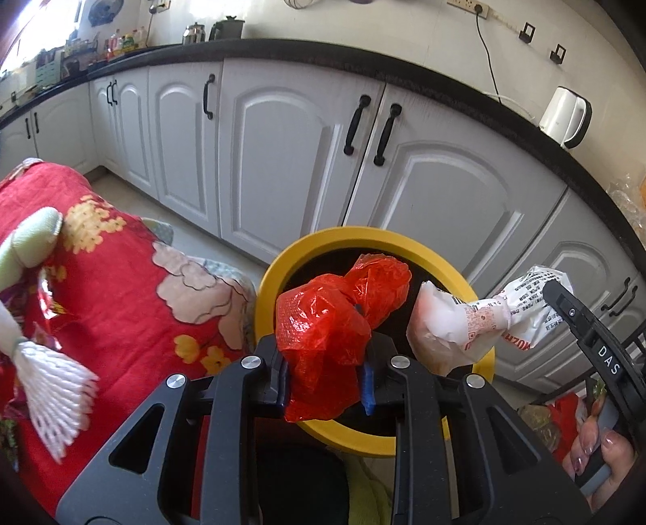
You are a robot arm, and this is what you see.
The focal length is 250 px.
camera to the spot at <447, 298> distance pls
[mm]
166 millimeters
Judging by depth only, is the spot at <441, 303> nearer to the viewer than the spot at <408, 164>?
yes
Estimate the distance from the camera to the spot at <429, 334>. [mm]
158 millimeters
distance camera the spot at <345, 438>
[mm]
149 millimeters
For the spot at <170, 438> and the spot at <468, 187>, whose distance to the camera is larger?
the spot at <468, 187>
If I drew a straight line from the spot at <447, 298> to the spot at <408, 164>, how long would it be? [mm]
337 millimeters
